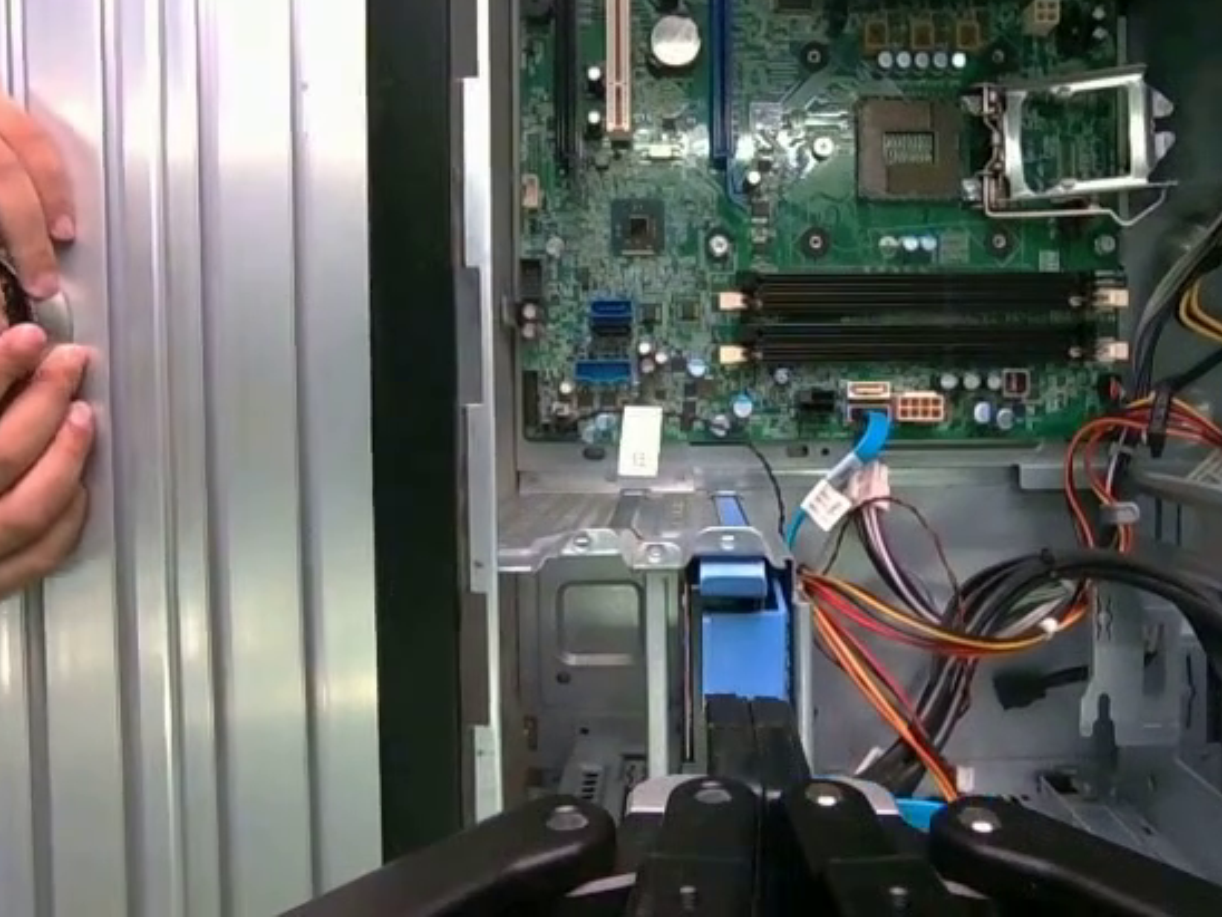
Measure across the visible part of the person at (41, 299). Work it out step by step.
Actual span ≈ 18.9 cm
Edge pixels: (41, 121), (41, 578)
Apparent span = 578 - 121 = 457 px
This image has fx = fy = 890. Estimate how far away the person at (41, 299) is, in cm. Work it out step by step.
Distance from the camera = focal length × actual span / apparent span = 890 × 18.9 / 457 = 36.8 cm
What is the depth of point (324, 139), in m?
0.372
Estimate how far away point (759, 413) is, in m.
0.360
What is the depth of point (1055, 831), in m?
0.106
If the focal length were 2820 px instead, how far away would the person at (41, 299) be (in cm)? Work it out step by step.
Distance from the camera = focal length × actual span / apparent span = 2820 × 18.9 / 457 = 116.6 cm
